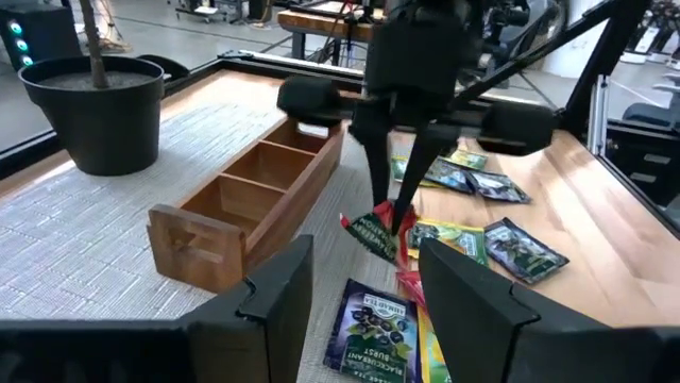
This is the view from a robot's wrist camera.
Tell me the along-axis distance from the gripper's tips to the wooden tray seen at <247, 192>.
Around 192 mm forward.
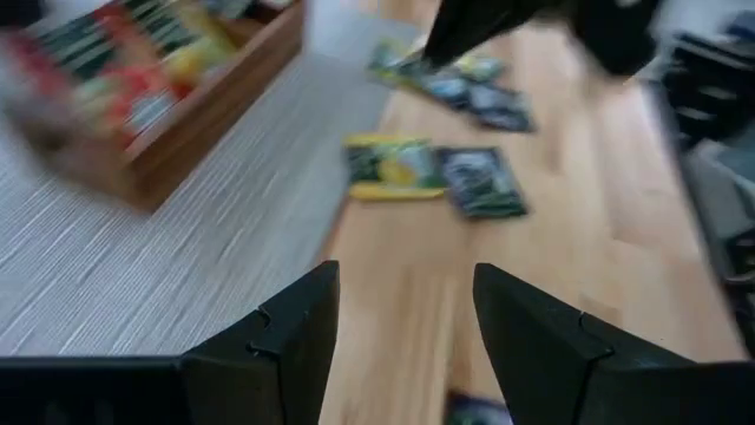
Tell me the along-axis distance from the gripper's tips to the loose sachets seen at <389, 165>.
Around 211 mm forward.
